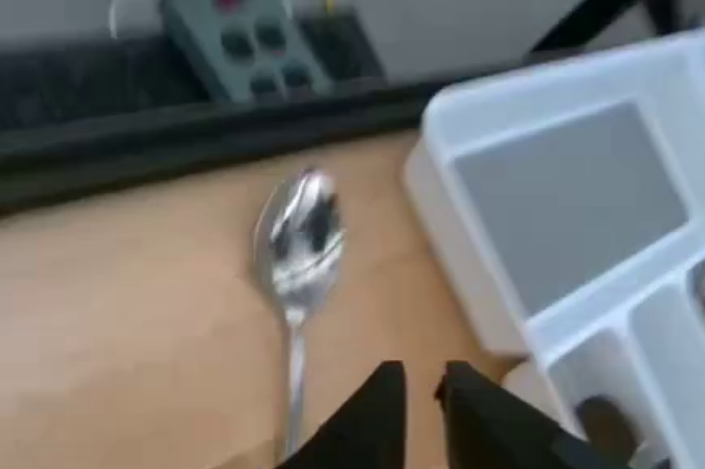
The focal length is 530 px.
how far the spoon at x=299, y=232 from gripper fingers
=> Estimated at 140 mm.
